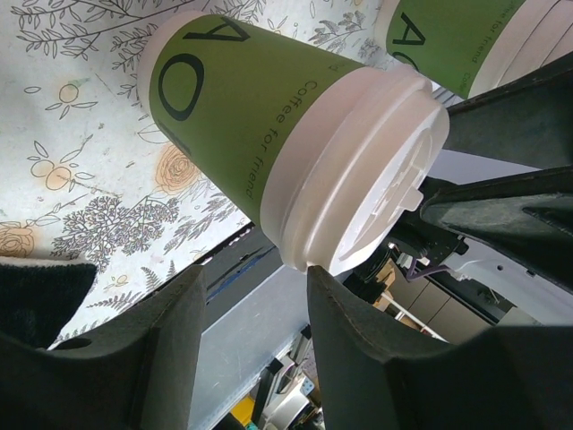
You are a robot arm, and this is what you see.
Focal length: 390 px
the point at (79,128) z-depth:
17.0cm
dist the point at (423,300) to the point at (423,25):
436.1cm
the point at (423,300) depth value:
429.0cm
